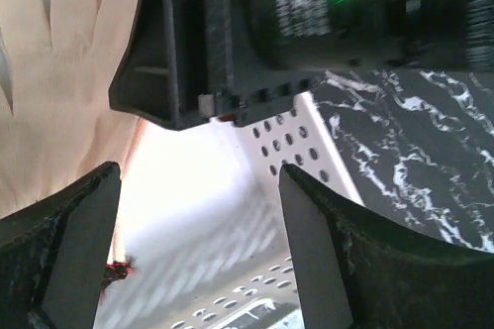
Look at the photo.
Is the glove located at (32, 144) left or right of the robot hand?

For the glove located at (32, 144), it's left.

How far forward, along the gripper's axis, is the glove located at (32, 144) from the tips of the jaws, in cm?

That'd be 5.8 cm.

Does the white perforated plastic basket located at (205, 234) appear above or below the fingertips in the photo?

In the photo, the white perforated plastic basket located at (205, 234) is below the fingertips.

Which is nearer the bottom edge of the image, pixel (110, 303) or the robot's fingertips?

Pixel (110, 303) is nearer the bottom of the image than the robot's fingertips.

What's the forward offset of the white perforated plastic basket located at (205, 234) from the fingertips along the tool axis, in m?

0.033 m or so.

